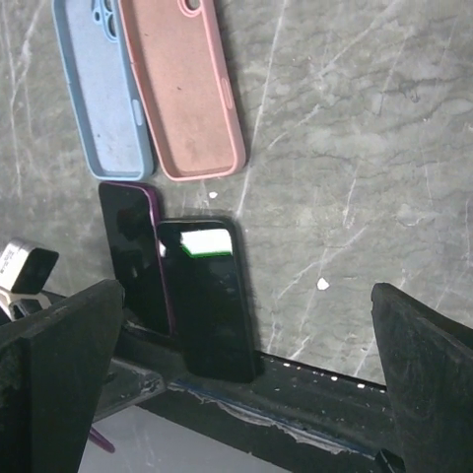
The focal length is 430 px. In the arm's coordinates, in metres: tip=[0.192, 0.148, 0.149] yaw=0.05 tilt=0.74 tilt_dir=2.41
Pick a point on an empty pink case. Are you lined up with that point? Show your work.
Empty pink case: at (181, 94)
Going straight down, the gripper lands at: (378, 192)
Offset right in the picture ≈ -0.149 m
Offset up in the picture ≈ 0.052 m
Picture right, in the arm's axes = (cos(yaw), sin(yaw)) = (cos(0.05), sin(0.05)) = (0.999, 0.050)
Picture up, in the arm's axes = (-sin(yaw), cos(yaw)) = (-0.050, 0.999)
Move = offset right × picture right + offset up × picture up = -0.149 × (0.999, 0.050) + 0.052 × (-0.050, 0.999) = (-0.151, 0.044) m
New position = tip + move = (0.192, 0.148) + (-0.151, 0.044) = (0.041, 0.192) m
Length of the move = √((-0.151)² + 0.044²) = 0.157 m
Lined up (within 0.02 m)? 0.157 ≥ 0.02, so no
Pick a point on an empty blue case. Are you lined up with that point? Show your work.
Empty blue case: at (101, 89)
Going straight down, the gripper lands at: (378, 192)
Offset right in the picture ≈ -0.235 m
Offset up in the picture ≈ 0.055 m
Picture right, in the arm's axes = (cos(yaw), sin(yaw)) = (cos(0.05), sin(0.05)) = (0.999, 0.050)
Picture up, in the arm's axes = (-sin(yaw), cos(yaw)) = (-0.050, 0.999)
Move = offset right × picture right + offset up × picture up = -0.235 × (0.999, 0.050) + 0.055 × (-0.050, 0.999) = (-0.238, 0.043) m
New position = tip + move = (0.192, 0.148) + (-0.238, 0.043) = (-0.046, 0.191) m
Length of the move = √((-0.238)² + 0.043²) = 0.242 m
Lined up (within 0.02 m)? 0.242 ≥ 0.02, so no
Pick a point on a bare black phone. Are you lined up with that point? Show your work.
Bare black phone: at (210, 301)
Going straight down, the gripper lands at: (378, 192)
Offset right in the picture ≈ -0.128 m
Offset up in the picture ≈ -0.110 m
Picture right, in the arm's axes = (cos(yaw), sin(yaw)) = (cos(0.05), sin(0.05)) = (0.999, 0.050)
Picture up, in the arm's axes = (-sin(yaw), cos(yaw)) = (-0.050, 0.999)
Move = offset right × picture right + offset up × picture up = -0.128 × (0.999, 0.050) + (-0.110) × (-0.050, 0.999) = (-0.122, -0.116) m
New position = tip + move = (0.192, 0.148) + (-0.122, -0.116) = (0.070, 0.032) m
Length of the move = √((-0.122)² + (-0.116)²) = 0.168 m
Lined up (within 0.02 m)? 0.168 ≥ 0.02, so no
